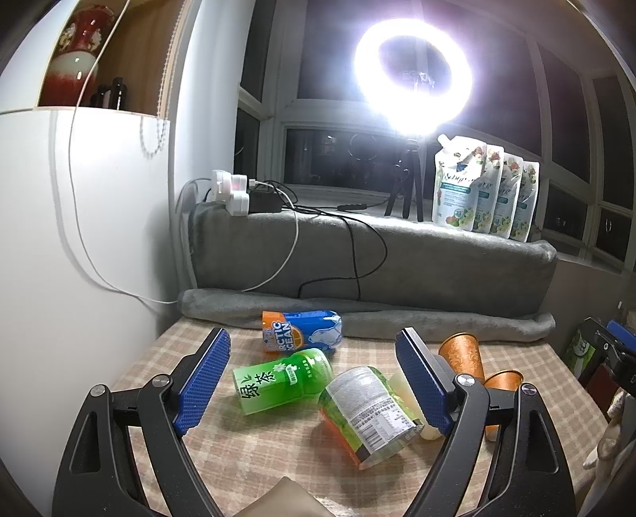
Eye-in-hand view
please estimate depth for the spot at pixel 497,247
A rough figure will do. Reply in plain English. From where the picture was taken, the spot at pixel 497,247 is about 380 millimeters away.
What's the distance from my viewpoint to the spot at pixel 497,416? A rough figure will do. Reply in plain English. The spot at pixel 497,416 is at a depth of 53 millimeters.
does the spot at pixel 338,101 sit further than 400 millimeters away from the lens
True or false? true
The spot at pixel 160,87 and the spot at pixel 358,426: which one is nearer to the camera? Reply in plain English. In this photo, of the spot at pixel 160,87 and the spot at pixel 358,426, the one closer to the camera is the spot at pixel 358,426.
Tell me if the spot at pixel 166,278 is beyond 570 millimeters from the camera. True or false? false
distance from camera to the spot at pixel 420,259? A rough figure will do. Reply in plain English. The camera's distance to the spot at pixel 420,259 comes out to 406 millimeters.
